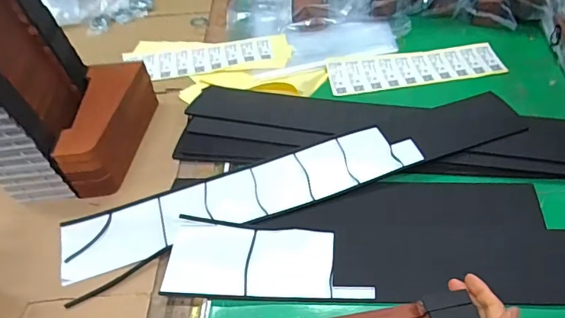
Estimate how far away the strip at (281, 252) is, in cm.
51.3
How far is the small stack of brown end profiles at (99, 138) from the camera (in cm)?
61.8
